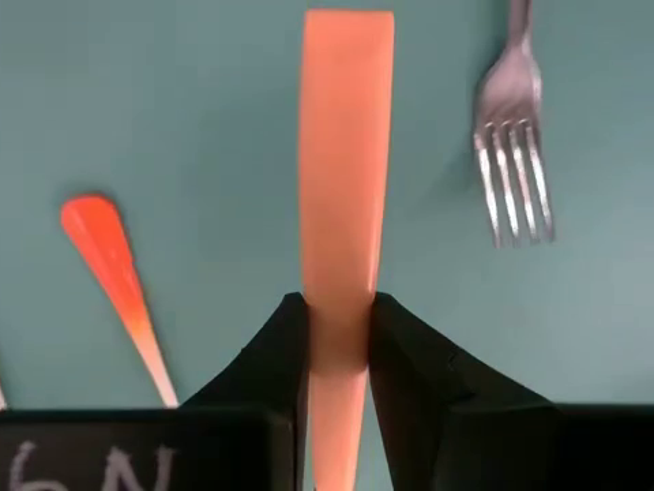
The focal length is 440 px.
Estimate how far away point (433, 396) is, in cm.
6.4
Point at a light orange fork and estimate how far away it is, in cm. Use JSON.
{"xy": [348, 34], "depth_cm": 7.5}
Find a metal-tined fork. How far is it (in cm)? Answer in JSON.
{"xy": [507, 109], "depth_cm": 16.4}
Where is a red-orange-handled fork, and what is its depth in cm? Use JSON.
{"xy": [90, 216], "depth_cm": 15.3}
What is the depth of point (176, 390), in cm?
18.1
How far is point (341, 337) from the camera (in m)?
0.10
